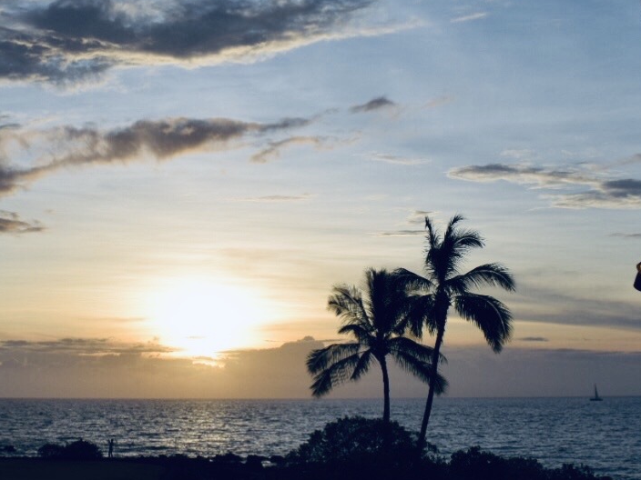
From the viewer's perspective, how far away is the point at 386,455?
19529mm

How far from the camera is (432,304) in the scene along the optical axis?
148 ft

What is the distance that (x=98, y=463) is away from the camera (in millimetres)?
45821

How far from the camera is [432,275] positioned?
149 ft

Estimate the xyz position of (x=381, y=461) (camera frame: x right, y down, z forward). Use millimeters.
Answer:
(1133, 4375, 19153)

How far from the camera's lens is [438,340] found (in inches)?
1788

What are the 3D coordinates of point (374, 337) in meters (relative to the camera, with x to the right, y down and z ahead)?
(2.45, 4.68, 46.21)

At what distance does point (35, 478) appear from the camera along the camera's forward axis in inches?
1620

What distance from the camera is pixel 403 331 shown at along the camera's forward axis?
46.2 m

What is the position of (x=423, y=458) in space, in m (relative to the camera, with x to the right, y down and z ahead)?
(2.17, 4.79, 21.36)

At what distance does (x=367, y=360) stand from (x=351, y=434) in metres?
14.3

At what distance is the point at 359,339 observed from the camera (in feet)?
152

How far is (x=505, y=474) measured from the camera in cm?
1997
